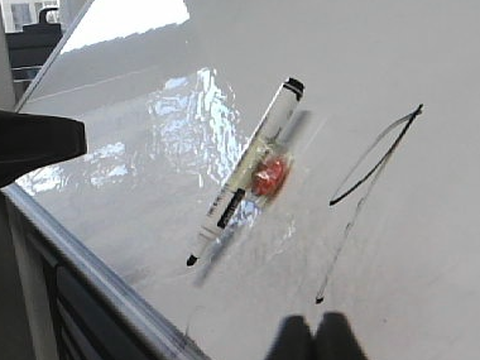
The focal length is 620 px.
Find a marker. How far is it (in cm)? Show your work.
Pixel: (288, 96)
Edge pixels: (190, 265), (298, 80)
Span in pixels = √((298 − 190)² + (265 − 80)²) = 214 px
Physical span ≈ 14.8 cm
Distance from the camera = focal length × physical span ÷ span in pixels = 620 × 14.8 ÷ 214 = 42.9 cm
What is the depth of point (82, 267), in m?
0.529
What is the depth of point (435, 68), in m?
0.353
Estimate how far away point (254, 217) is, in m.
0.407
